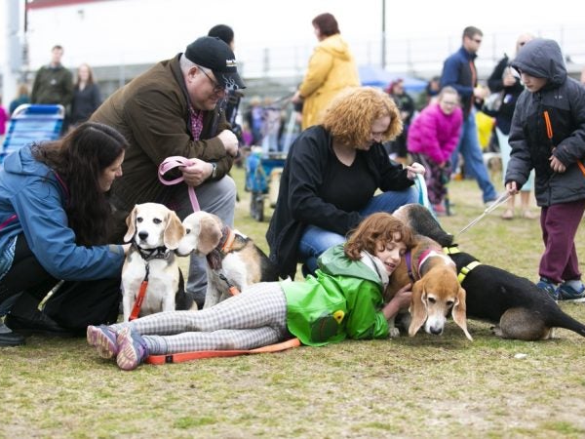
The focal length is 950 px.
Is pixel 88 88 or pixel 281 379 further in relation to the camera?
pixel 88 88

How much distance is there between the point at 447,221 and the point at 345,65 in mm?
2167

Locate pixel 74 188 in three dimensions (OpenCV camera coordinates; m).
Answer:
(-1.11, -0.16, 4.83)

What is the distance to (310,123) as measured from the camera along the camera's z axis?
11.0 m

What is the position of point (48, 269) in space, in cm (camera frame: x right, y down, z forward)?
(-123, 25, 479)

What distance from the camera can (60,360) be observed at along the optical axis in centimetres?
465

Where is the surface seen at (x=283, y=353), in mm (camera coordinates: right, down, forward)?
(-47, 676, 4793)

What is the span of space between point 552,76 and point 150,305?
2934mm

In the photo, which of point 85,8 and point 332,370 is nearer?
point 332,370

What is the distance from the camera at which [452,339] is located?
206 inches

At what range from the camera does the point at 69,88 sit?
49.9ft

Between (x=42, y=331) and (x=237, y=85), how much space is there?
180 cm

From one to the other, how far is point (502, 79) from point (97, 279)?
7717 millimetres

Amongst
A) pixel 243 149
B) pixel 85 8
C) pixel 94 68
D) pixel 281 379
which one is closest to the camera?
pixel 281 379

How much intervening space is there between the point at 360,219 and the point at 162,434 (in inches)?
100

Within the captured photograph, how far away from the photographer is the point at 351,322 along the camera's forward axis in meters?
5.07

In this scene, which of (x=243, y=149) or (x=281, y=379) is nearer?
(x=281, y=379)

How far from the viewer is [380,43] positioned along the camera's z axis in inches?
1496

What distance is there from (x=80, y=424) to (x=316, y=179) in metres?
2.60

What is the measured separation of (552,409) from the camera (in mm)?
3836

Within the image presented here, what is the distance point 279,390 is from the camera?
4105 mm

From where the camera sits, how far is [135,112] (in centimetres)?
553

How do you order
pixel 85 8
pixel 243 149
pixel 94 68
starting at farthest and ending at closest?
pixel 85 8
pixel 94 68
pixel 243 149
